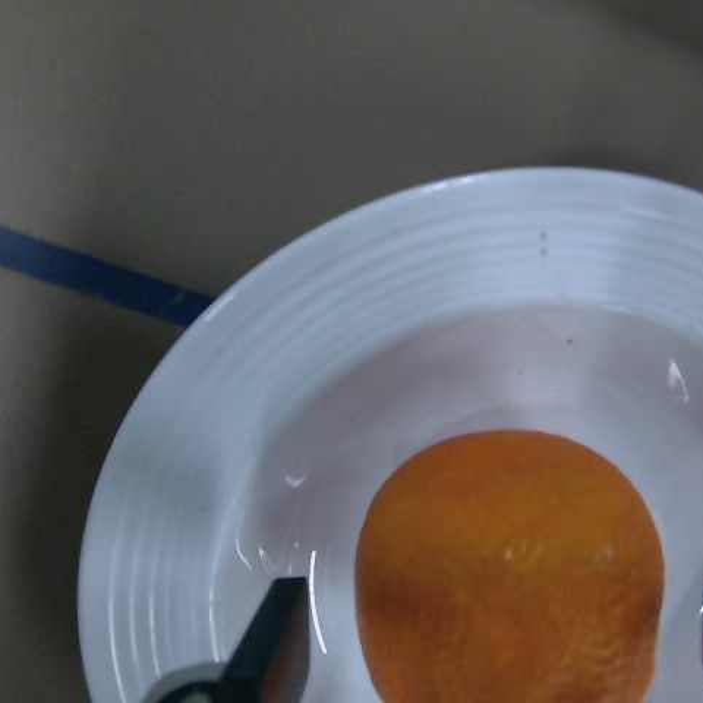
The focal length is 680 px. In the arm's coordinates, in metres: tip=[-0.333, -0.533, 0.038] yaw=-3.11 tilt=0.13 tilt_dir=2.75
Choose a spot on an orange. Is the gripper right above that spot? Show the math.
Orange: at (510, 570)
Spot straight below the gripper: (500, 597)
Offset right in the image ≈ -0.002 m
Offset up in the image ≈ 0.018 m
Image right, in the arm's axes = (cos(yaw), sin(yaw)) = (cos(-3.11), sin(-3.11)) = (-1.000, -0.032)
Image up, in the arm's axes = (-sin(yaw), cos(yaw)) = (0.032, -1.000)
Move = offset right * image right + offset up * image up = -0.002 * (-1.000, -0.032) + 0.018 * (0.032, -1.000) = (0.003, -0.018) m
Goal = tip + move = (-0.333, -0.533) + (0.003, -0.018) = (-0.330, -0.551) m
Distance to move = sqrt(0.003^2 + (-0.018)^2) = 0.018 m
Lined up (within 0.02 m)? 0.018 < 0.02, so yes
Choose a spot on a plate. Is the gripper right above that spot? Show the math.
Plate: at (621, 314)
Spot straight below the gripper: (500, 597)
Offset right in the image ≈ 0.034 m
Offset up in the image ≈ 0.064 m
Image right, in the arm's axes = (cos(yaw), sin(yaw)) = (cos(-3.11), sin(-3.11)) = (-1.000, -0.032)
Image up, in the arm's axes = (-sin(yaw), cos(yaw)) = (0.032, -1.000)
Move = offset right * image right + offset up * image up = 0.034 * (-1.000, -0.032) + 0.064 * (0.032, -1.000) = (-0.032, -0.065) m
Goal = tip + move = (-0.333, -0.533) + (-0.032, -0.065) = (-0.365, -0.598) m
Distance to move = sqrt((-0.032)^2 + (-0.065)^2) = 0.072 m
Lined up (within 0.02 m)? 0.072 >= 0.02, so no
